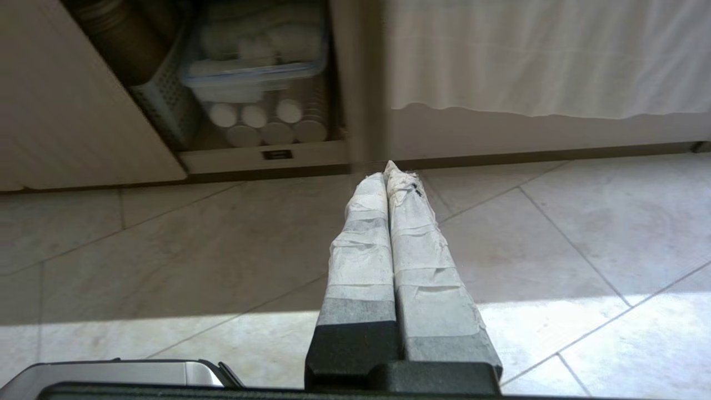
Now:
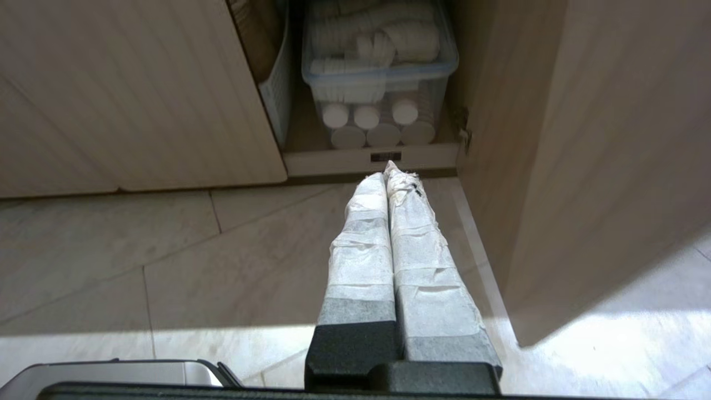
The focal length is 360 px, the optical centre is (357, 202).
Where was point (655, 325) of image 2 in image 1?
[518, 314]
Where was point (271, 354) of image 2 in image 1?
[151, 345]
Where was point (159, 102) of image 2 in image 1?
[34, 103]
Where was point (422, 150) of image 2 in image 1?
[314, 148]
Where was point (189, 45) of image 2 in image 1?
[44, 48]
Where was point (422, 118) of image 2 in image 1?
[309, 116]
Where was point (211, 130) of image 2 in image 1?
[95, 129]
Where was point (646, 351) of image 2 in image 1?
[504, 339]
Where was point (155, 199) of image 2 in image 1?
[65, 197]
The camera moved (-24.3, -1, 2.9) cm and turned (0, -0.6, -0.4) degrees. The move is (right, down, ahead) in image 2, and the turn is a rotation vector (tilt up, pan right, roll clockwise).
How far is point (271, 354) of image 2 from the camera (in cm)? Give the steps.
Same point in image 1: (151, 345)
Lens distortion: small
With the camera's turn undone = (151, 345) rotated by (0, 0.6, 0.4) degrees = (155, 343)
Shift in x = 155 - 271 = -116 px
Pixels from centre = 155 - 357 = -202 px
Depth = (focal length * move right - pixels from centre * move ahead) / shift = (360 * (-24.3) - (-202) * 2.9) / (-116) = (-8748 - (-585.8)) / (-116) = -8162.2 / (-116) = 70.4 cm
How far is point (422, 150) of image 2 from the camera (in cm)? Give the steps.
Same point in image 1: (314, 148)
Lens distortion: small
With the camera's turn undone = (314, 148) rotated by (0, 0.6, 0.4) degrees = (318, 148)
Shift in x = 318 - 422 = -104 px
Pixels from centre = 318 - 357 = -39 px
Depth = (focal length * move right - pixels from centre * move ahead) / shift = (360 * (-24.3) - (-39) * 2.9) / (-104) = (-8748 - (-113.1)) / (-104) = -8634.9 / (-104) = 83.0 cm
